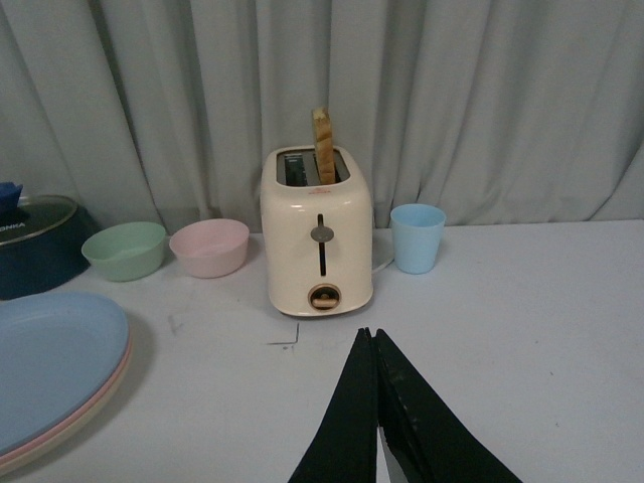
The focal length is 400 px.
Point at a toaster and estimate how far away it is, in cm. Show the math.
Pixel: (316, 225)
Endpoints: (263, 232), (372, 230)
Apparent span = sqrt((372 - 263)^2 + (232 - 230)^2) = 109 px
Real span ≈ 12.6 cm
Depth = focal length * real span / apparent span = 400 * 12.6 / 109 = 46.2 cm
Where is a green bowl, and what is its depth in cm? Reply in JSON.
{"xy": [131, 242], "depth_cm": 65.1}
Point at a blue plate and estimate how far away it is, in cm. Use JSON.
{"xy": [63, 341], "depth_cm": 47.3}
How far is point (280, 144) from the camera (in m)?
0.59
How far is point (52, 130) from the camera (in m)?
0.58
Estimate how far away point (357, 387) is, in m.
0.08
